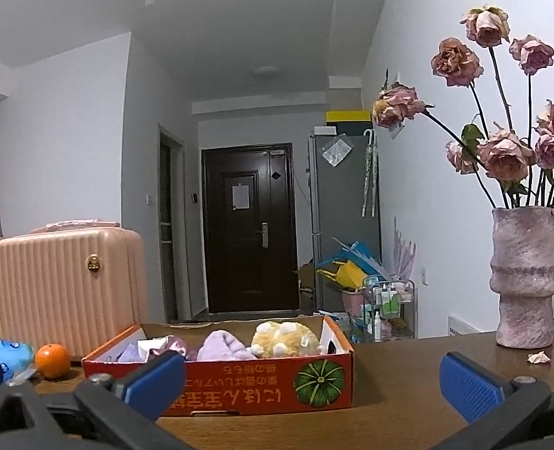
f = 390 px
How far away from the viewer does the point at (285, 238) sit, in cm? 485.7 cm, roughly.
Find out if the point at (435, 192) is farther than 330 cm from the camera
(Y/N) N
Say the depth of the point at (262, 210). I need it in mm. Roughly 4890 mm from the viewpoint.
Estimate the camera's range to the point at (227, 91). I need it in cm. Roughly 443.9 cm from the viewpoint.
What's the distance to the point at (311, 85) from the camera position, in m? The point at (311, 85) sits about 4.353 m away.
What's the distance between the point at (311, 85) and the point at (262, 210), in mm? 1638 mm
